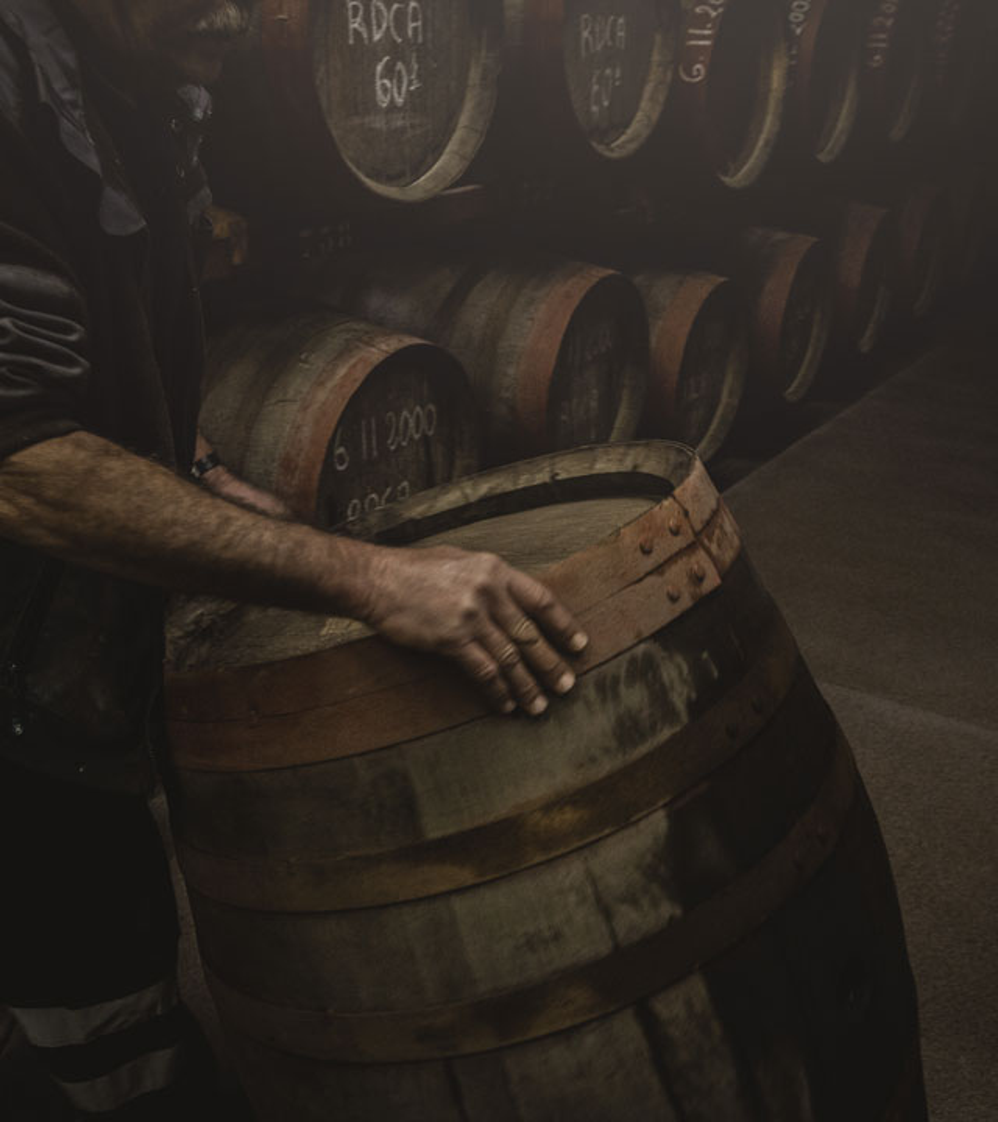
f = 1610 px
Input: How far is the barrel in background seen at (518, 342) from where the picture was taken?
Output: In camera coordinates, the barrel in background seen at (518, 342) has a depth of 11.7 feet.
Input: How far is point (326, 568) from where the picture was taken?
Output: In camera coordinates, point (326, 568) has a depth of 5.1 feet.
Input: How far is point (17, 303) from where the picture was taken?
Output: In camera coordinates, point (17, 303) has a depth of 5.0 feet.
Input: How far is point (109, 840) from where the picture was taken?
Output: In camera coordinates, point (109, 840) has a depth of 6.6 feet.
Input: How far is point (381, 441) from where the picture was taken?
Output: In camera coordinates, point (381, 441) has a depth of 10.3 feet.
Input: Let me check the distance from point (17, 303) to point (109, 840).
Output: In the real scene, point (17, 303) and point (109, 840) are separated by 2.5 feet, point to point.
Input: dist point (326, 568) to the barrel in background seen at (518, 342)?
Output: As the crow flies, point (326, 568) to the barrel in background seen at (518, 342) is 6.9 feet.
